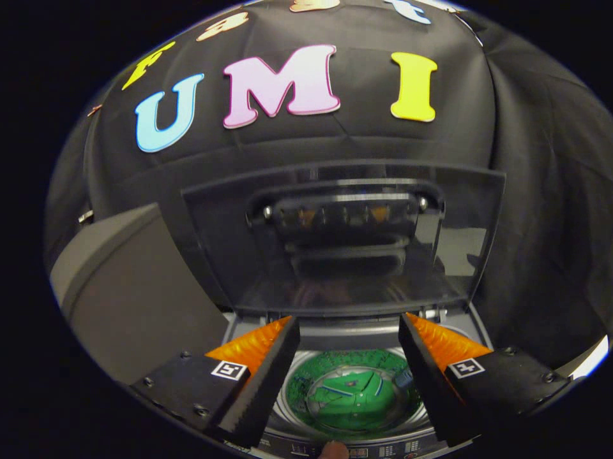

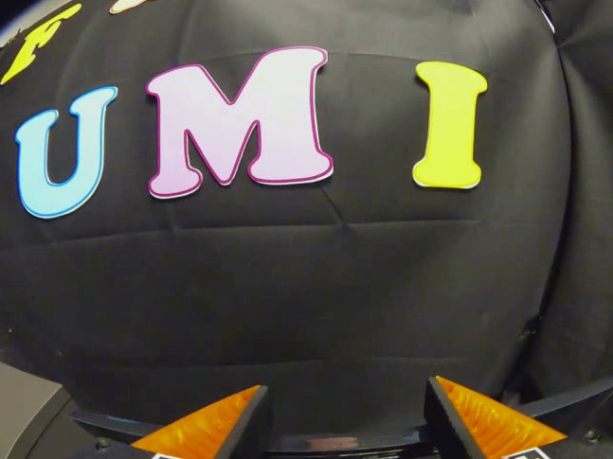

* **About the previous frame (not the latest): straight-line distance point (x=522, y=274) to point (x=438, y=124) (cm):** 64.4
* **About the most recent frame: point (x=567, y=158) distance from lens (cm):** 52.2
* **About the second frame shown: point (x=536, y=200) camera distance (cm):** 55.8
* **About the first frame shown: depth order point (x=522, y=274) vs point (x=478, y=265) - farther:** point (x=522, y=274)
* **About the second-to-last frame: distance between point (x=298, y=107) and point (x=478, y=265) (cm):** 61.6
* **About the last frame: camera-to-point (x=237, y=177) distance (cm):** 55.7
